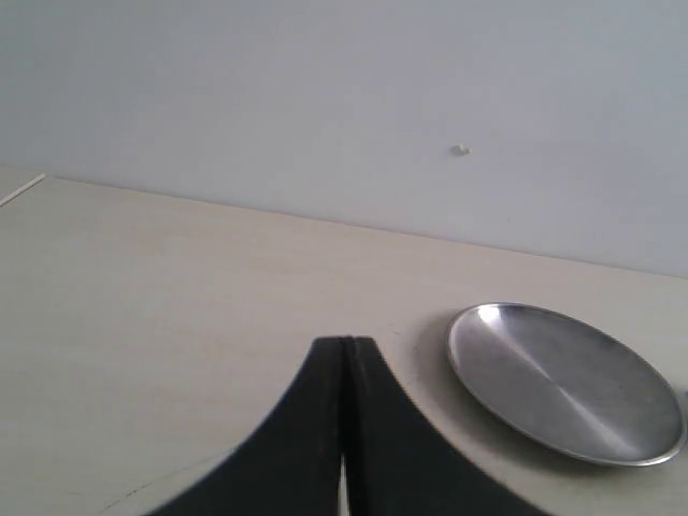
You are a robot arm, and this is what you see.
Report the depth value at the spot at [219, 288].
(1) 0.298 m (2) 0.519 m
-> (2) 0.519 m
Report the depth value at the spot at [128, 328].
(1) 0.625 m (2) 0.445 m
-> (2) 0.445 m
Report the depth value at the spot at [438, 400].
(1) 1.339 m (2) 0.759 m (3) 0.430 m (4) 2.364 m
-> (3) 0.430 m
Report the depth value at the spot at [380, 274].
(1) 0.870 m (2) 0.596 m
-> (2) 0.596 m
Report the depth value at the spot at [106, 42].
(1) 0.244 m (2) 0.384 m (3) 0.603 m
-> (3) 0.603 m
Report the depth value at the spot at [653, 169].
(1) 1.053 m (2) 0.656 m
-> (2) 0.656 m
